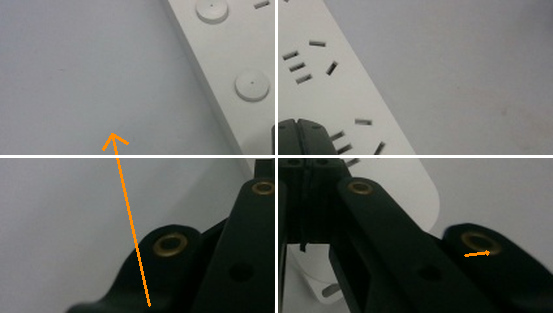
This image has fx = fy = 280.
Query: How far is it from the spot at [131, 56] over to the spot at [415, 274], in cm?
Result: About 16.6 cm, straight-line.
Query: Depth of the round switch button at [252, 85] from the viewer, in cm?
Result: Maybe 12.2 cm.
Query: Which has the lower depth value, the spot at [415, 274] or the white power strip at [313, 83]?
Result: The spot at [415, 274], it seems.
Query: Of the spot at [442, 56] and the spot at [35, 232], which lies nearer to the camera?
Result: The spot at [35, 232] is closest.
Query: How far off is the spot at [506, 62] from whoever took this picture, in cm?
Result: About 17.6 cm.
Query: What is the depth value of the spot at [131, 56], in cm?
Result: Looks like 15.4 cm.
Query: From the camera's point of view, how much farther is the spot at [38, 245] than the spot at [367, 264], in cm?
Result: Close to 6.9 cm.
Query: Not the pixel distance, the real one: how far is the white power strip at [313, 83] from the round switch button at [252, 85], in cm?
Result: 2.7 cm
